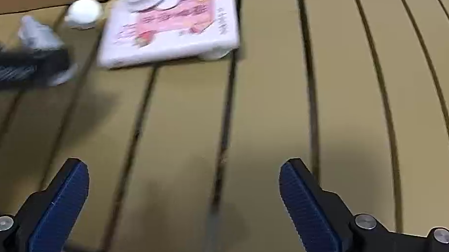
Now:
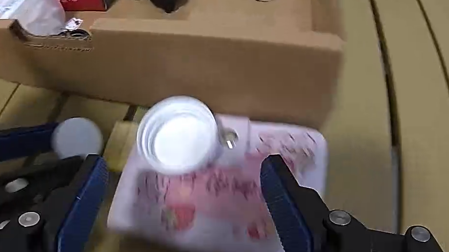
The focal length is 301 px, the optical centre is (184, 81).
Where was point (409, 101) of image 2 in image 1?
out of view
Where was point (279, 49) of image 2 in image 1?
out of view
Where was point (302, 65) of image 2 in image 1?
out of view
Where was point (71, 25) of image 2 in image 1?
out of view
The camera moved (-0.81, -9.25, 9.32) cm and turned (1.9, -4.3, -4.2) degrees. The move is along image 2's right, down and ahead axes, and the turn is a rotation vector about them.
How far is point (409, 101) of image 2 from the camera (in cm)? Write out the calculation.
Same point in image 1: out of view, so can't triangulate
Estimated depth ≈ 16.6 cm
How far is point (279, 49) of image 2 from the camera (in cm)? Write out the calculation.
Same point in image 1: out of view, so can't triangulate
Estimated depth ≈ 12.1 cm
